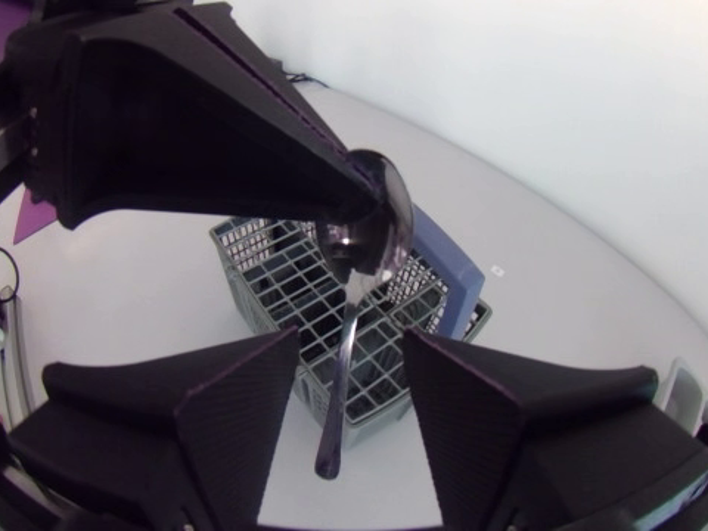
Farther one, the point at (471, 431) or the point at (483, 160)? Farther: the point at (483, 160)
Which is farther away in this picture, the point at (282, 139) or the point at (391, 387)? The point at (391, 387).
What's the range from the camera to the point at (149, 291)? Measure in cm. The camera is 37.8 centimeters from the point at (149, 291).
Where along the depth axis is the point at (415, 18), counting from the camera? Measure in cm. Estimated at 59.0 centimeters.
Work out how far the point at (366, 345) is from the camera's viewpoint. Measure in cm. Estimated at 22.9 centimeters.
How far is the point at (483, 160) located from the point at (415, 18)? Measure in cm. Straight line: 36.1 centimeters.
